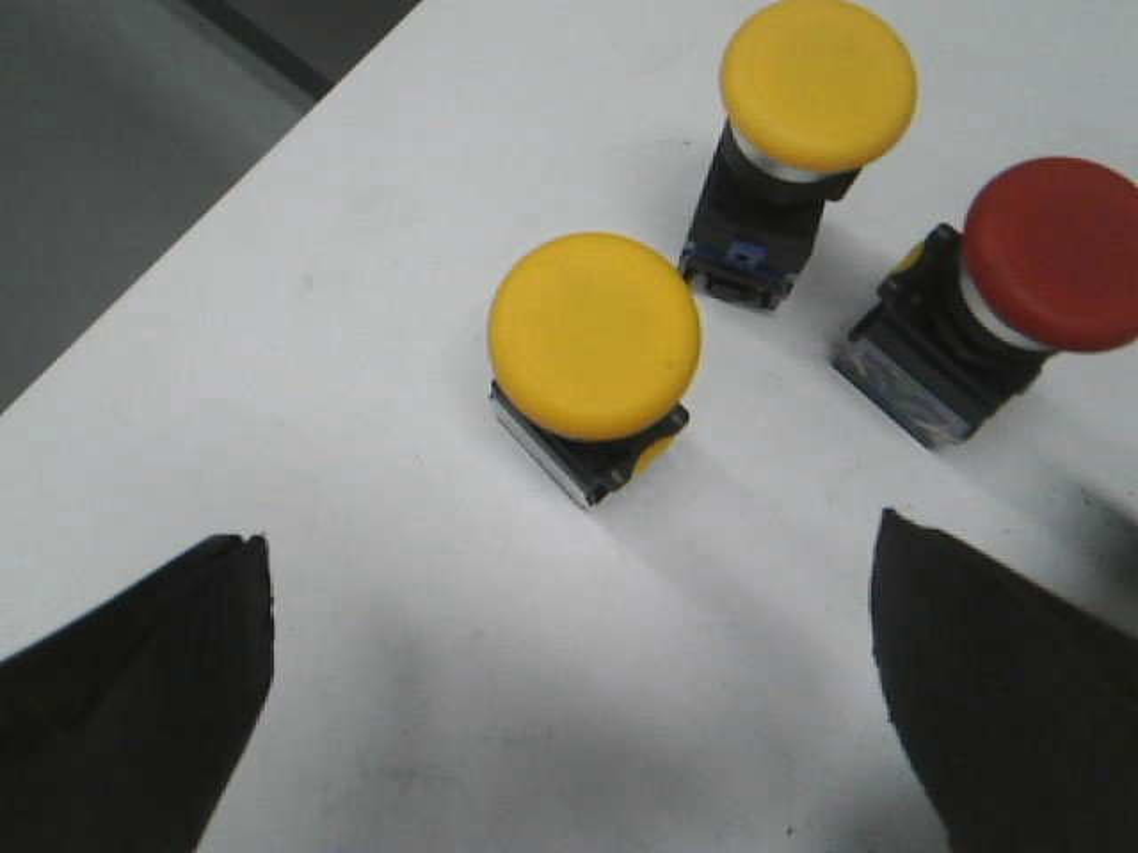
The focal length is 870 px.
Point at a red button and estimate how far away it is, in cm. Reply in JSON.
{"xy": [1053, 223], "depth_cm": 16.4}
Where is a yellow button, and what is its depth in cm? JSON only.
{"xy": [594, 320], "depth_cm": 15.7}
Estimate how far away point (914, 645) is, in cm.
10.1
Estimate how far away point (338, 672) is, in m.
0.207
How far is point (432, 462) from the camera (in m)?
0.222
